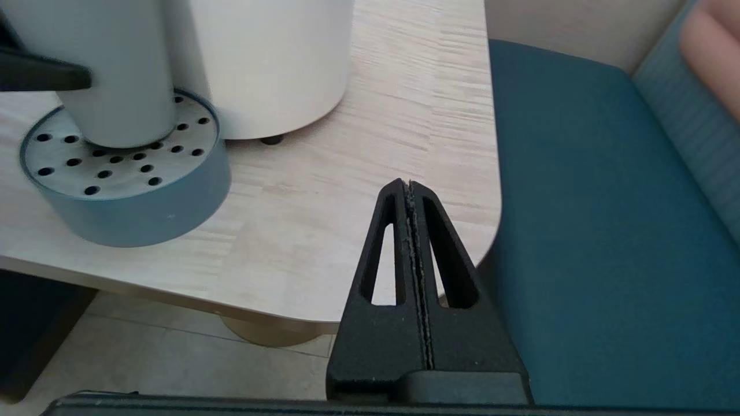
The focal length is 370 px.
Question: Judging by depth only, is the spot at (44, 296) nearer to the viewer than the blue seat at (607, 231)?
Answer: no

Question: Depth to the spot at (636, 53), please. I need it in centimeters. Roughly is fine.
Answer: 117 centimeters or so.

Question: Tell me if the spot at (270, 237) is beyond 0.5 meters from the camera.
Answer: no

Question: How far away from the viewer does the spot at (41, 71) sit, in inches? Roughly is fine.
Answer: Close to 7 inches.

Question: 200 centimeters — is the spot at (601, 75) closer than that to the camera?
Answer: yes

